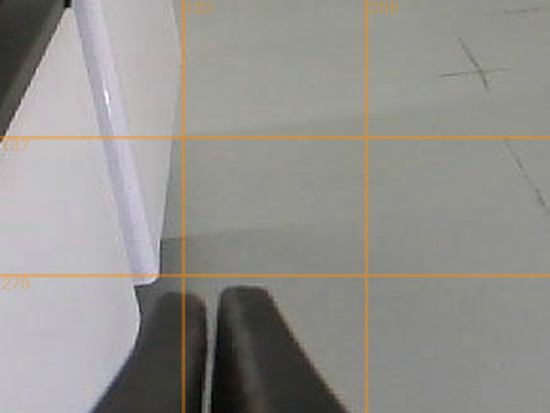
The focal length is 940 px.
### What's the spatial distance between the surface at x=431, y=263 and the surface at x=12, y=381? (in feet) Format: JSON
{"estimate_ft": 4.1}

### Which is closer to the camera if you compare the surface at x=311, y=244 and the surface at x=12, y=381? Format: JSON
{"estimate": "surface at x=12, y=381"}

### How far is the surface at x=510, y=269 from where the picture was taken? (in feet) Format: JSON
{"estimate_ft": 5.7}

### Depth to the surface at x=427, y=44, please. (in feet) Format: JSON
{"estimate_ft": 8.8}

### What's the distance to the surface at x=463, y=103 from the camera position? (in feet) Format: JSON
{"estimate_ft": 7.7}

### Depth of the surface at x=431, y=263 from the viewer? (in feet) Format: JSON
{"estimate_ft": 5.8}

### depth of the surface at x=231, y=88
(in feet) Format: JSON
{"estimate_ft": 8.5}

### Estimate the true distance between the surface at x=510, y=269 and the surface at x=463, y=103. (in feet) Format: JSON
{"estimate_ft": 2.3}

